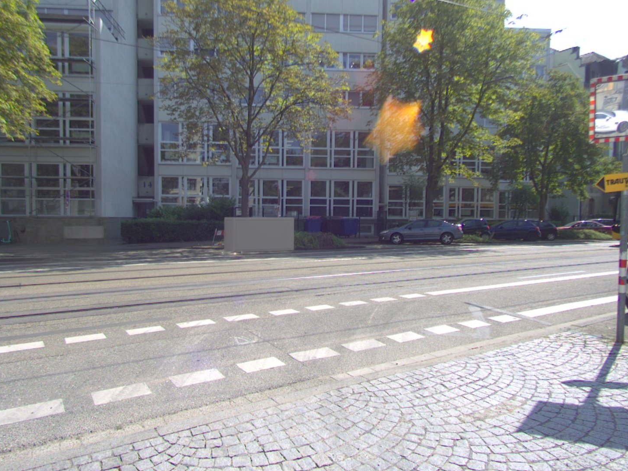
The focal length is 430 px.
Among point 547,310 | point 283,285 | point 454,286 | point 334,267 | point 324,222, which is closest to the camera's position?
point 547,310

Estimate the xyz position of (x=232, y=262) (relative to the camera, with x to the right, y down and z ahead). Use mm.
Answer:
(-2497, 815, 13103)

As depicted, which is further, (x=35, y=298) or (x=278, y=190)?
(x=278, y=190)

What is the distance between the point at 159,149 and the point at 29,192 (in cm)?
1012

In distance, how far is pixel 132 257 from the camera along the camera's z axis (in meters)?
14.7

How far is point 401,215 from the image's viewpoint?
4114 cm

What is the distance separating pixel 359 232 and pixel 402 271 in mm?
22689

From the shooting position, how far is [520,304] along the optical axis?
25.6 feet

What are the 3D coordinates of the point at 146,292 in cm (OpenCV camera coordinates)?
(-301, 100, 754)

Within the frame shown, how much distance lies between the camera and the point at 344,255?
17.1 meters

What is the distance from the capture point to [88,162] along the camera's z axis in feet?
73.9

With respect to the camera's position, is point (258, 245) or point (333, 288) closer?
point (333, 288)

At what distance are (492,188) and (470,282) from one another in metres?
34.4

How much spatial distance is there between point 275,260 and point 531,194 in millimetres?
35462

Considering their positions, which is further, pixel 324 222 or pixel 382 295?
pixel 324 222

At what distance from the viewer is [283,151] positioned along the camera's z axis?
3278 cm

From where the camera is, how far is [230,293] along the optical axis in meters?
7.65

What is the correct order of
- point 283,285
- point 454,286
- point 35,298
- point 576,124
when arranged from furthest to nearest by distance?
1. point 576,124
2. point 454,286
3. point 283,285
4. point 35,298

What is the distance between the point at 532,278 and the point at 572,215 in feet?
151

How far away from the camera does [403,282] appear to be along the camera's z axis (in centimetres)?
967

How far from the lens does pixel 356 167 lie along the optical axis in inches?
1331

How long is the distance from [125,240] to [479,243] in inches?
798

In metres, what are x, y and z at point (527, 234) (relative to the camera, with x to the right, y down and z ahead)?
(14.23, -0.10, 30.76)
